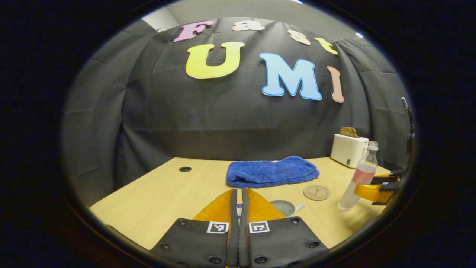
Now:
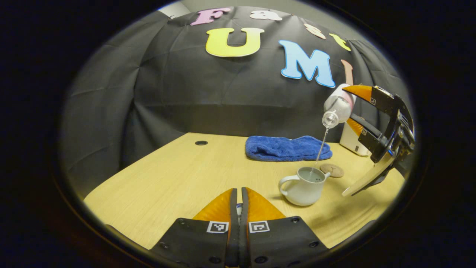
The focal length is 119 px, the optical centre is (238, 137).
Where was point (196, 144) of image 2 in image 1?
[180, 171]
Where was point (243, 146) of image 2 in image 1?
[225, 172]
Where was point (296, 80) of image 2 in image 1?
[279, 97]
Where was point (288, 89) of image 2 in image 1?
[271, 108]
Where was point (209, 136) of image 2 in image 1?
[194, 161]
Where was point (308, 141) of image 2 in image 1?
[293, 162]
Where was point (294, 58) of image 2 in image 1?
[276, 73]
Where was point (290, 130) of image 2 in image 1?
[276, 151]
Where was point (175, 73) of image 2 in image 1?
[158, 98]
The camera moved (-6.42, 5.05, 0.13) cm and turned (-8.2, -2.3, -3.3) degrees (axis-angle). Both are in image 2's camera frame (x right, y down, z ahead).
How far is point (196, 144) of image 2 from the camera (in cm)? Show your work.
Match in image 1: (180, 171)
Lens distortion: too large to triangulate
Estimated depth ~ 49.9 cm
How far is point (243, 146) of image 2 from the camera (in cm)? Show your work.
Match in image 1: (225, 172)
Lens distortion: too large to triangulate
Estimated depth ~ 51.6 cm
